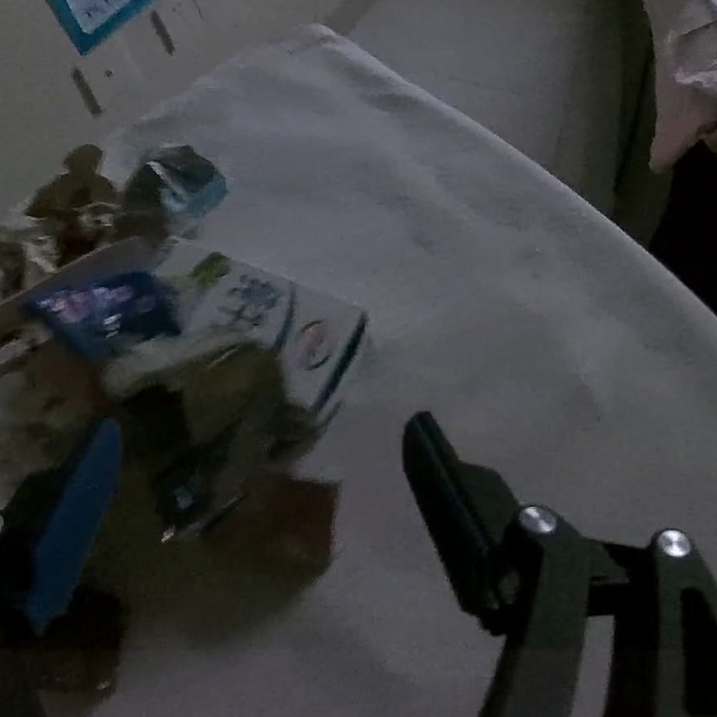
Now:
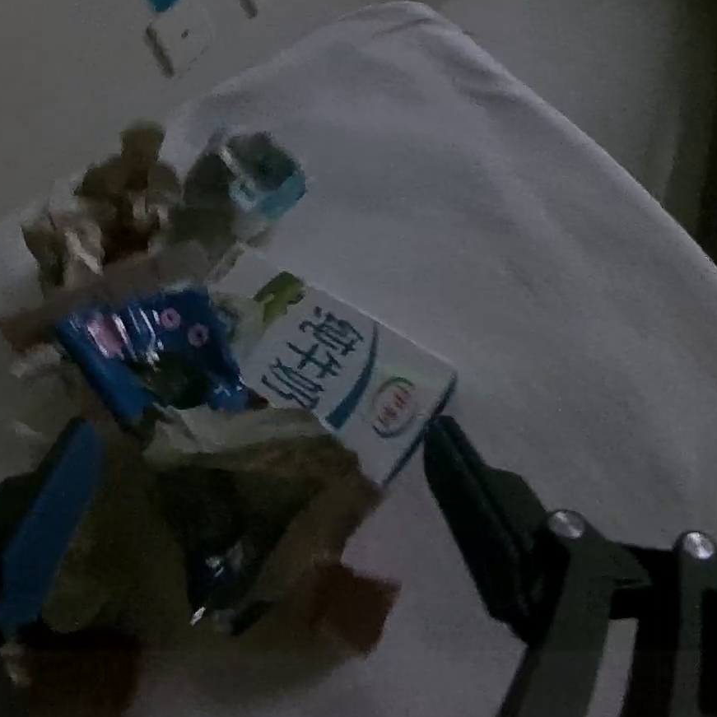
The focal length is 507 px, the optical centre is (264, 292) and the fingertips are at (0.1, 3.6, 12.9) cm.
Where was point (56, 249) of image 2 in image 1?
[14, 257]
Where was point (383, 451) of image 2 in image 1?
[309, 381]
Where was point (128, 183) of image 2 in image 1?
[72, 201]
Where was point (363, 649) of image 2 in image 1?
[322, 564]
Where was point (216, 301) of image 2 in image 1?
[158, 282]
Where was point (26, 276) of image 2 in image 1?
out of view
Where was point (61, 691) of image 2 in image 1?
[59, 654]
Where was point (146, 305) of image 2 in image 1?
[102, 284]
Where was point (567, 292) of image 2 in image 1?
[467, 249]
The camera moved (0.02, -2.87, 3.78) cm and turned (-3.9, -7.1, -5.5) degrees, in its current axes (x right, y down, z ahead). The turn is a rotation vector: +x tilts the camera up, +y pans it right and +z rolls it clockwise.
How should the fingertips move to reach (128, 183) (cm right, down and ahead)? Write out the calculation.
In image 1: (72, 201)
Lens distortion: too large to triangulate
Depth ≈ 25.9 cm
Right of the camera ≈ -7.3 cm
Down from the camera ≈ -5.8 cm
From the fingertips = (right, down, depth) - fingertips = (-7.3, -5.8, 25.9) - (0.1, 3.6, 12.9) = (-7.4, -9.4, 13.0) cm
Between the fingers? no
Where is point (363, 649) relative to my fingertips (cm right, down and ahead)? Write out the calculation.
In image 1: (322, 564)
Lens distortion: too large to triangulate
Depth ≈ 13.3 cm
Right of the camera ≈ 3.2 cm
Down from the camera ≈ 11.7 cm
From the fingertips = (right, down, depth) - fingertips = (3.2, 11.7, 13.3) - (0.1, 3.6, 12.9) = (3.1, 8.1, 0.4) cm
Between the fingers? no
